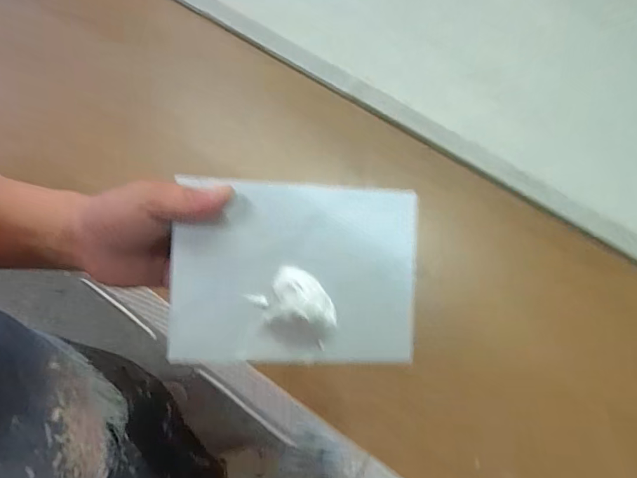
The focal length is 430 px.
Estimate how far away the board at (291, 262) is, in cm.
31.5
